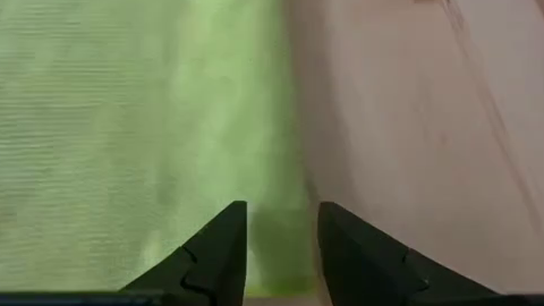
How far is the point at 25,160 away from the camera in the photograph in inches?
4.99

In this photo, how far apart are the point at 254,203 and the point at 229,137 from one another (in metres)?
0.026

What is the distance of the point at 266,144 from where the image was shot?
133mm

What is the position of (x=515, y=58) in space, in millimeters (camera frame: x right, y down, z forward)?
(103, -40, 160)

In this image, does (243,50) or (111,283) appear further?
(243,50)

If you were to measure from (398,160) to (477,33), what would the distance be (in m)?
0.070

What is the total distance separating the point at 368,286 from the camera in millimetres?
72

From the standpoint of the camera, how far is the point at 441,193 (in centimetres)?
14.2

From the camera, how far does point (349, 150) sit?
0.142 meters

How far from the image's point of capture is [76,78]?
13.6cm

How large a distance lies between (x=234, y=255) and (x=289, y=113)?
0.239 feet

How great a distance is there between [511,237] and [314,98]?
0.299ft

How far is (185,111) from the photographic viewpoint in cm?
13.6

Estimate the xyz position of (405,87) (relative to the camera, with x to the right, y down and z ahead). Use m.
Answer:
(0.054, -0.026, 0.151)

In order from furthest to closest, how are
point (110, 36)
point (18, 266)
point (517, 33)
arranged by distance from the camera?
point (517, 33) > point (110, 36) > point (18, 266)

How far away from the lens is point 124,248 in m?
0.124

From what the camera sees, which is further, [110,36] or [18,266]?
[110,36]

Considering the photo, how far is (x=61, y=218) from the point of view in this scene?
0.406 ft

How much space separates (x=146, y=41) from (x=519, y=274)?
166 millimetres

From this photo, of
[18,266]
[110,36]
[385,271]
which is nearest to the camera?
[385,271]

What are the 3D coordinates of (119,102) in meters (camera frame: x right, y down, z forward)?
(-0.057, -0.019, 0.135)

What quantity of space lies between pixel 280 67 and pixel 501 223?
103 mm
